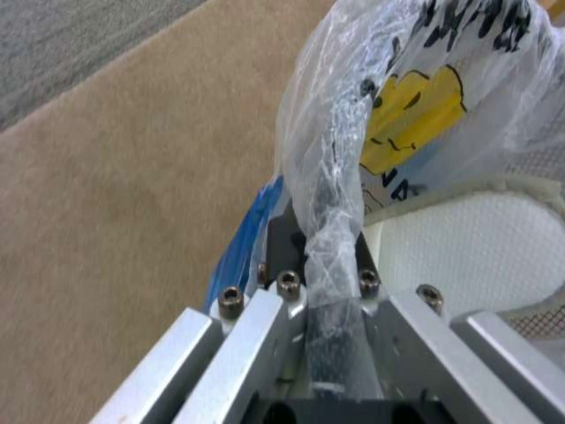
Of the two, point (485, 131) and point (62, 218), which is closest to the camera?
Point (485, 131)

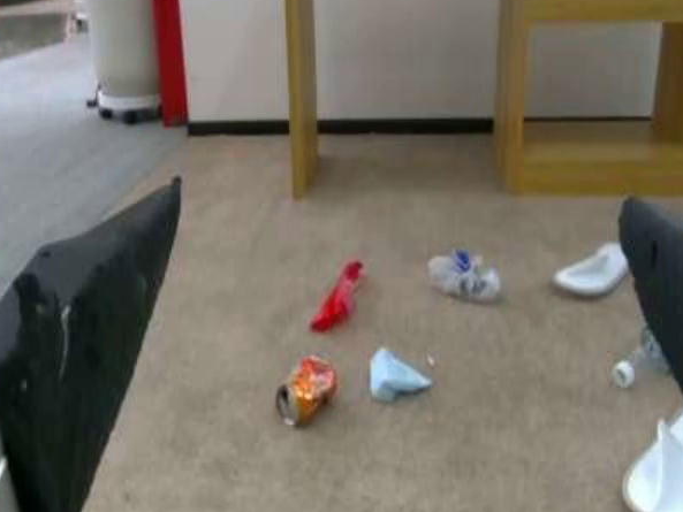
Of the two, point (605, 212) and point (453, 314), which is closest to the camera?
Point (453, 314)

